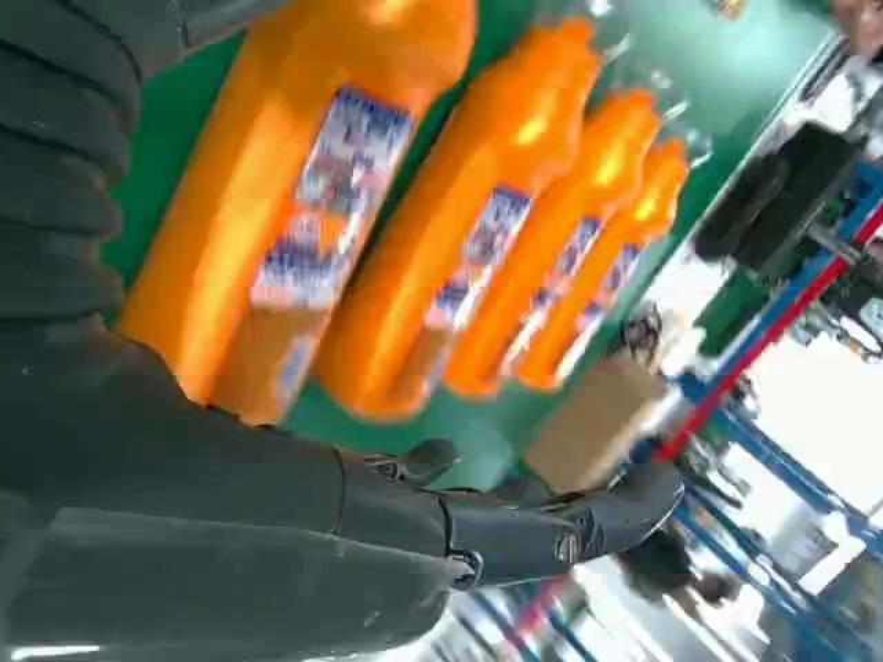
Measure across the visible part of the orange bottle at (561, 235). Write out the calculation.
Physical size ≈ 28.0 cm
Edges: (463, 394), (652, 91)
Size in the image = √((652 - 463)² + (394 - 91)²) = 357 px
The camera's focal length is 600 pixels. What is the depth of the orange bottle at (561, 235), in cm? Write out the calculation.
Depth = focal length × physical size / size in the image = 600 × 28.0 / 357 = 47.1 cm
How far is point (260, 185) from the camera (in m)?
0.245
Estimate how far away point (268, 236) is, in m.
0.258
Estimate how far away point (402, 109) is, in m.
0.254
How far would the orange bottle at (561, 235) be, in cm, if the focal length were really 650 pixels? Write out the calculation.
Depth = focal length × physical size / size in the image = 650 × 28.0 / 357 = 51.0 cm
